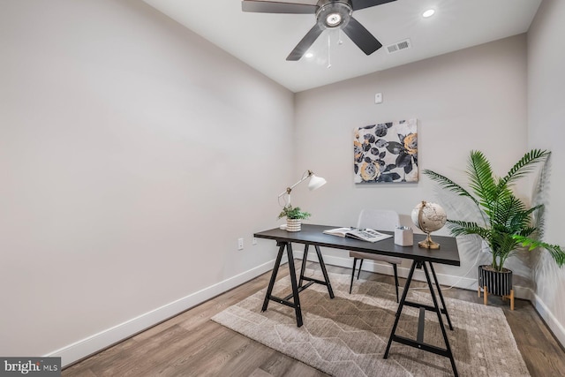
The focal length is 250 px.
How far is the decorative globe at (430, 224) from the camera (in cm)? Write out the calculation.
Edge pixels: (428, 202), (429, 249)
Actual span: about 32.0 cm
Span in the image = sqrt((429 - 428)^2 + (249 - 202)^2) = 47 px
Distance from the camera = focal length * actual span / span in the image = 250 * 32.0 / 47 = 170.2 cm
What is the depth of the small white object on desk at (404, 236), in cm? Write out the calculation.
Edge pixels: (403, 226), (403, 246)
Actual span: about 14.5 cm
Span in the image = 246 - 226 = 20 px
Distance from the camera = focal length * actual span / span in the image = 250 * 14.5 / 20 = 181.2 cm
